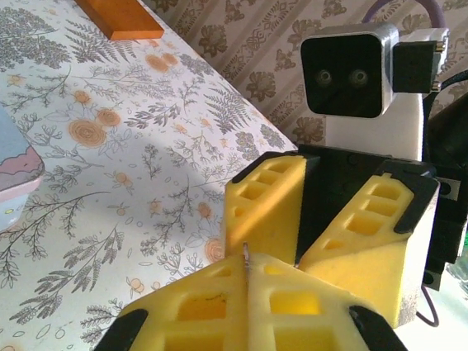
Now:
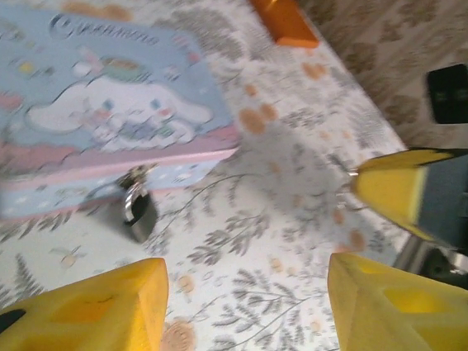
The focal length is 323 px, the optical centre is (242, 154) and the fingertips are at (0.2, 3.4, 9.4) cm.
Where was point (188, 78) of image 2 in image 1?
out of view
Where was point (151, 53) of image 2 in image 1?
out of view
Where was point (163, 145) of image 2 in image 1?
out of view
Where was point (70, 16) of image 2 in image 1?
out of view
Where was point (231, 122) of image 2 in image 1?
[29, 148]
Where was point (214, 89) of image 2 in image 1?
out of view
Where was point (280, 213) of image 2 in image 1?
[135, 227]
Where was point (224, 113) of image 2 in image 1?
[13, 140]
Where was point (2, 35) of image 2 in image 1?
out of view
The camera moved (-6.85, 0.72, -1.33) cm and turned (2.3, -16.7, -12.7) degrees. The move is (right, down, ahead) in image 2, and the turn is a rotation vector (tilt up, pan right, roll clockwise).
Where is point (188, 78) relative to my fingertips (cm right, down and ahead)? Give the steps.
In image 1: out of view, so can't triangulate
Depth by eye: about 27.2 cm
Right of the camera = (x - centre x) * depth / focal length = (188 - 242) * 27.2 / 323 = -4.5 cm
Down from the camera = (y - centre y) * depth / focal length = (78 - 154) * 27.2 / 323 = -6.4 cm
Offset = (right, down, depth) - fingertips = (-4.5, -6.4, 27.2) - (0.2, 3.4, 9.4) = (-4.7, -9.8, 17.8) cm
Would the fingertips close on that exact spot? no
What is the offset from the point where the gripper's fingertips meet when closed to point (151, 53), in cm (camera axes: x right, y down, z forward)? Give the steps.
In image 1: out of view, so can't triangulate
Depth by eye: about 26.2 cm
Right of the camera = (x - centre x) * depth / focal length = (151 - 242) * 26.2 / 323 = -7.4 cm
Down from the camera = (y - centre y) * depth / focal length = (53 - 154) * 26.2 / 323 = -8.2 cm
Offset = (right, down, depth) - fingertips = (-7.4, -8.2, 26.2) - (0.2, 3.4, 9.4) = (-7.6, -11.6, 16.8) cm
Would the fingertips close on that exact spot? no
